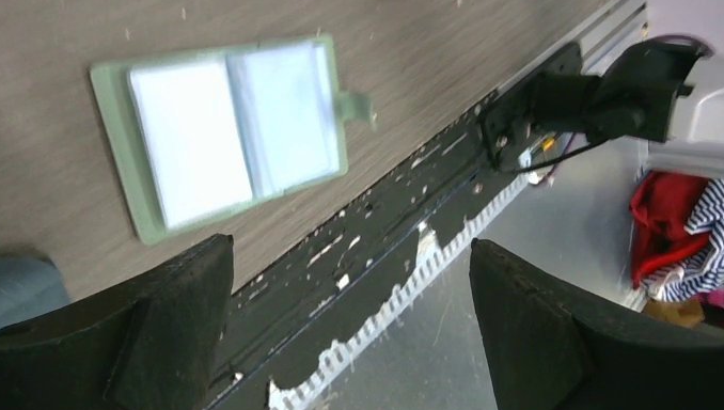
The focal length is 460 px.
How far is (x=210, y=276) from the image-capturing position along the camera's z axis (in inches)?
4.98

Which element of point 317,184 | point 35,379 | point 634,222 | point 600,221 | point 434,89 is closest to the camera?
point 35,379

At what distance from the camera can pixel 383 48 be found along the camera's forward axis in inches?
14.30

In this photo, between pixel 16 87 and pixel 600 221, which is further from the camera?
pixel 600 221

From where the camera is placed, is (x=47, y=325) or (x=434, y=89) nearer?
(x=47, y=325)

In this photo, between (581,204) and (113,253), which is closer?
(113,253)

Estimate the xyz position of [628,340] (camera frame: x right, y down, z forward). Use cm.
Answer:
(3.6, 1.8, 6.4)

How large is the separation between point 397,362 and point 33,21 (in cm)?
38.4

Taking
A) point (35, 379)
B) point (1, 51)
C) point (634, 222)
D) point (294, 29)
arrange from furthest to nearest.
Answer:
point (634, 222), point (294, 29), point (1, 51), point (35, 379)

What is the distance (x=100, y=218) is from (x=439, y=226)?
0.293 m

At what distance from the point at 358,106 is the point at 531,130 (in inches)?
9.64

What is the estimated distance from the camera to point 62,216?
24.4 centimetres

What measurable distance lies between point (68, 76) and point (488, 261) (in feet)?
0.752

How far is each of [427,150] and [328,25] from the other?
147 mm

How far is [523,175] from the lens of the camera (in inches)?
20.69

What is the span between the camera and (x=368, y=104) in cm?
33.1

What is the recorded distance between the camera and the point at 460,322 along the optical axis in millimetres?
503

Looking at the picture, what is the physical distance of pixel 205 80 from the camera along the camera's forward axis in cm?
27.3

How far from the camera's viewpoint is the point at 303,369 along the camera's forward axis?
374 mm

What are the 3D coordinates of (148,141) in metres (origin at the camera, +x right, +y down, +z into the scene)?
(-0.120, -0.036, 0.257)

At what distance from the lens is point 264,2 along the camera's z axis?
29.2cm

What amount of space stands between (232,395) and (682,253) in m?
0.734

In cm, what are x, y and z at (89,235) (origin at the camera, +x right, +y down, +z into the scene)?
(-15.2, 1.7, 25.5)
